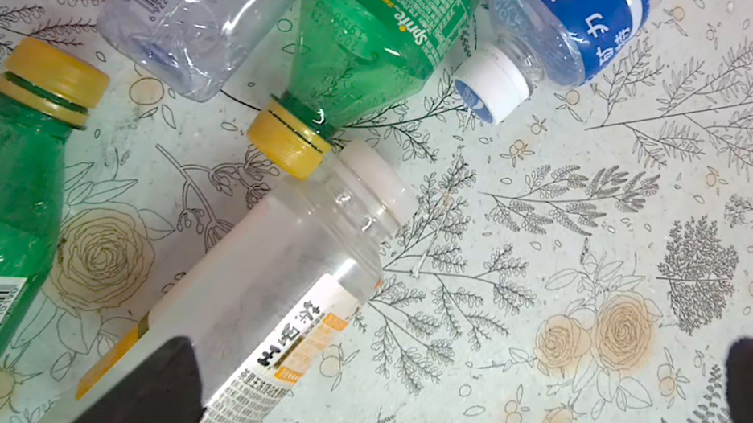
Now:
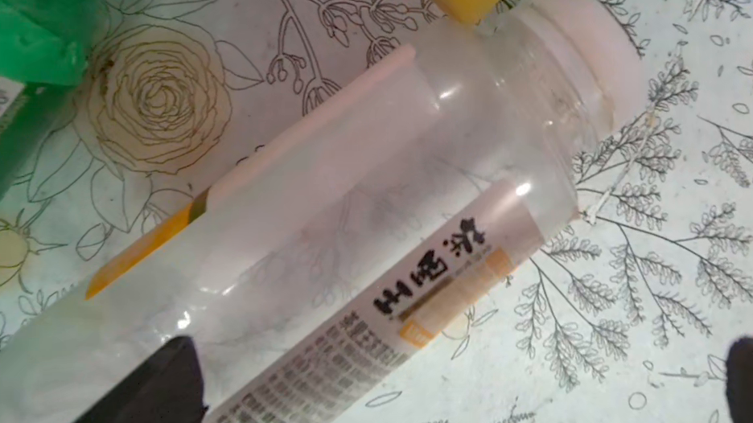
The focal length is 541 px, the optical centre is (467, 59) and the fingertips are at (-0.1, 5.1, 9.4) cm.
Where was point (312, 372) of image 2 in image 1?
[227, 416]
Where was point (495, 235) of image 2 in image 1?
[325, 306]
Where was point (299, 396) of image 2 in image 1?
out of view
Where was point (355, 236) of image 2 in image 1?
[252, 320]
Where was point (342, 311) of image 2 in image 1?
[239, 370]
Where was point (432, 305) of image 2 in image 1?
[294, 354]
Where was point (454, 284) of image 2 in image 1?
[306, 339]
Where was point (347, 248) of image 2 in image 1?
[247, 329]
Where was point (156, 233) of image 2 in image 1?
[115, 350]
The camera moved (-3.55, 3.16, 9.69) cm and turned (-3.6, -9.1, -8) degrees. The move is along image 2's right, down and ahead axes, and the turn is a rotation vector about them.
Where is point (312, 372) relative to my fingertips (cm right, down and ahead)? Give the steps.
Match in image 1: (227, 416)
Lens distortion: small, but non-square pixels can throw off triangulation
Depth by eye ~ 10.5 cm
Right of the camera ~ -3.0 cm
Down from the camera ~ 5.7 cm
Offset = (right, down, depth) - fingertips = (-3.0, 5.7, 10.5) - (-0.1, 5.1, 9.4) = (-2.9, 0.6, 1.1) cm
Between the fingers? maybe
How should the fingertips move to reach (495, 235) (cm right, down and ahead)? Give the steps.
Match in image 1: (325, 306)
Lens distortion: small
Corrected for the turn = (325, 306) rotated by (3.6, 9.1, 8) degrees = (387, 244)
Disparity in x = 387 - 495 = -108 px
Pixels from centre = 387 - 467 = -80 px
Depth = (focal length * move right - pixels from centre * move ahead) / disparity = (541 * (-3.55) - (-80) * 9.69) / (-108) = (-1920.55 - (-775.2)) / (-108) = -1145.35 / (-108) = 10.6 cm
Right of the camera ~ 0.5 cm
Down from the camera ~ 3.2 cm
Offset = (right, down, depth) - fingertips = (0.5, 3.2, 10.6) - (-0.1, 5.1, 9.4) = (0.6, -1.9, 1.2) cm
Between the fingers? no
